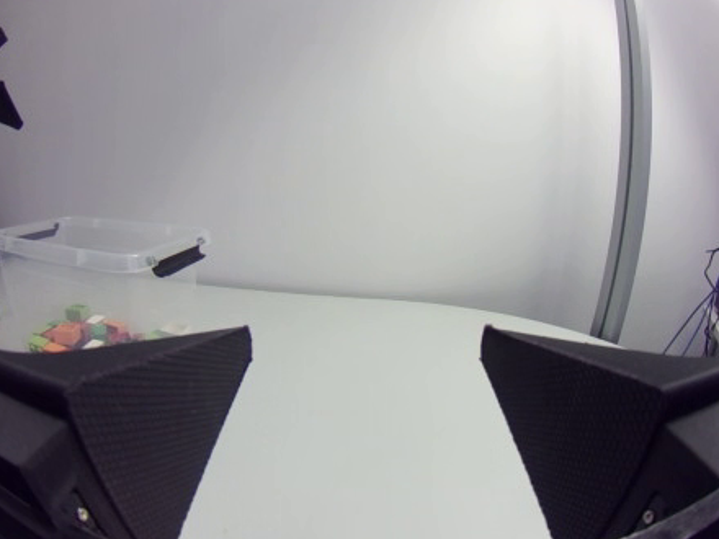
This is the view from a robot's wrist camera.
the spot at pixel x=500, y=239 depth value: 32.3 inches
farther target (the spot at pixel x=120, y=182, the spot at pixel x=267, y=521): The spot at pixel x=120, y=182
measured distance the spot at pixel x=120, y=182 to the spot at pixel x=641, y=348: 61.7 inches
